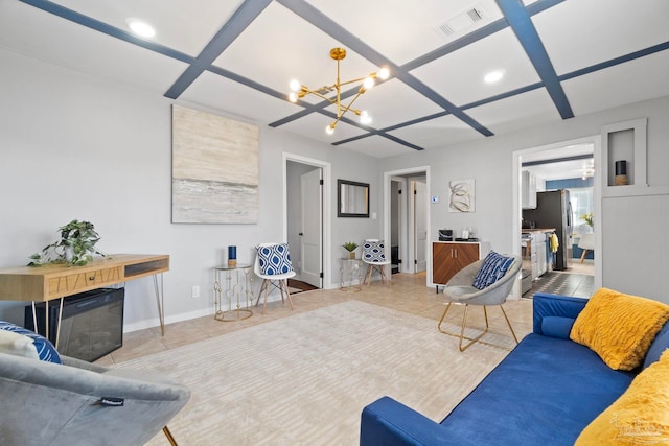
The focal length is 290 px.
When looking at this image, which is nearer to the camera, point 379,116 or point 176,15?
point 176,15

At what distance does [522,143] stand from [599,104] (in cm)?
94

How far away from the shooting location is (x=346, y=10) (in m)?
1.85

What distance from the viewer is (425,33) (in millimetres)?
2080

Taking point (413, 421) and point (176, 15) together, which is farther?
point (176, 15)

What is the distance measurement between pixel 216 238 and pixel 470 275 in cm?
297

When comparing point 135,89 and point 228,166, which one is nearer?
point 135,89

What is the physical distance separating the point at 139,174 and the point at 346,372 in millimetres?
2791

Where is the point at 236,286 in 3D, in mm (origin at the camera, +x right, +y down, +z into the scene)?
(-1276, 833, 3736)

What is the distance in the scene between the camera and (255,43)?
2188 millimetres

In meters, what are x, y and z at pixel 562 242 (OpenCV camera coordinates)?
(5.39, 0.47, 6.75)

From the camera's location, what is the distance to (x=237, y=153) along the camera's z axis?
12.0 feet

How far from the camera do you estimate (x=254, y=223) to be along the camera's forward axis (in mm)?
3855

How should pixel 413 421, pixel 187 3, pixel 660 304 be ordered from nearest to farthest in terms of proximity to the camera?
pixel 413 421 → pixel 660 304 → pixel 187 3

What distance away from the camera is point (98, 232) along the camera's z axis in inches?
108

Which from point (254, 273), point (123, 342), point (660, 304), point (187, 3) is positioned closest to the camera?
point (660, 304)

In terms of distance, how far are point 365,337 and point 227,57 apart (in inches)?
109

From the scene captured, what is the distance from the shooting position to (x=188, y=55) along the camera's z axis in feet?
7.75

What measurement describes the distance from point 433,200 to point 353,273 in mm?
1964

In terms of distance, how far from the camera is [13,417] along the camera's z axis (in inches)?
30.3

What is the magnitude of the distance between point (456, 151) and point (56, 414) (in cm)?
524

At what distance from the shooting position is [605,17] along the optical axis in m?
1.89

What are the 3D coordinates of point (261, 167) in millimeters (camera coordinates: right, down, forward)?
(-1006, -767, 3963)
